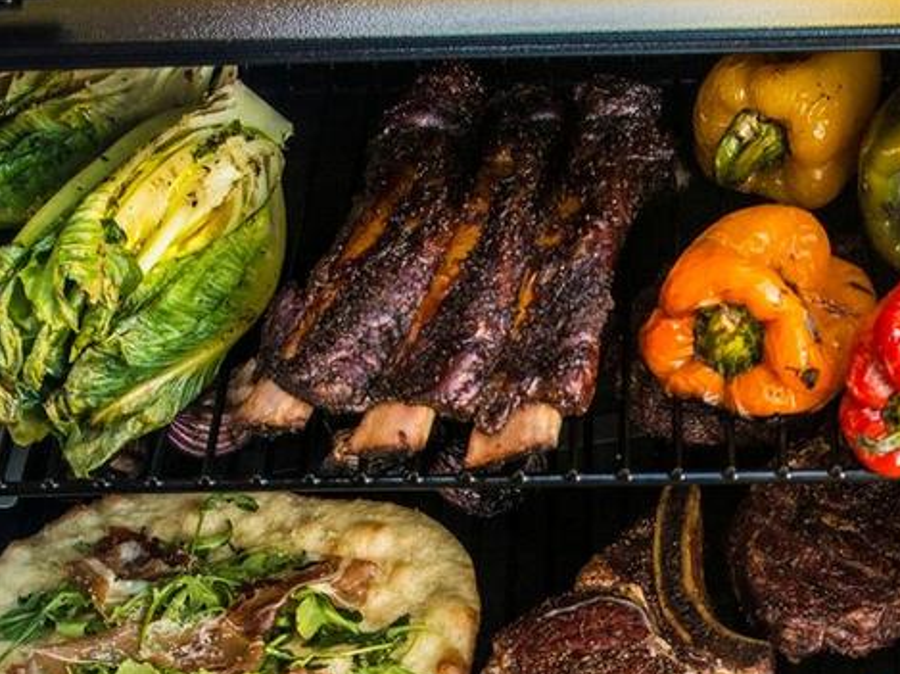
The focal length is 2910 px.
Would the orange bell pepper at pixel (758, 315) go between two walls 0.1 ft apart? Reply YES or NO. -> NO.
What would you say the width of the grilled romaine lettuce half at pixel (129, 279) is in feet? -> 0.4 ft.
